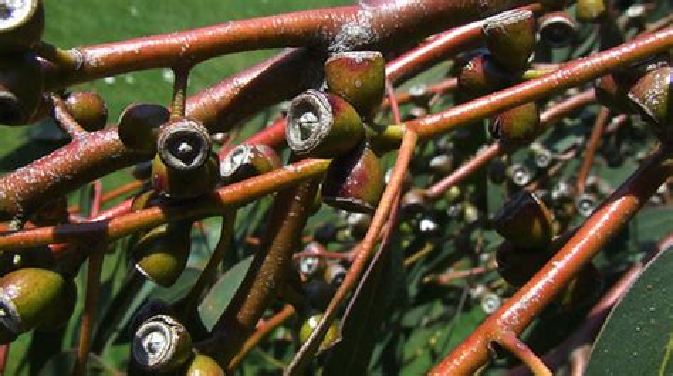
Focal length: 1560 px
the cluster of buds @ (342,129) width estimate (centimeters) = 1.2
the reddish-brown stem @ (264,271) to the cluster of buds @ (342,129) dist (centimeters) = 3.9
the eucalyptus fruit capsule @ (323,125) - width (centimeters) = 0.9
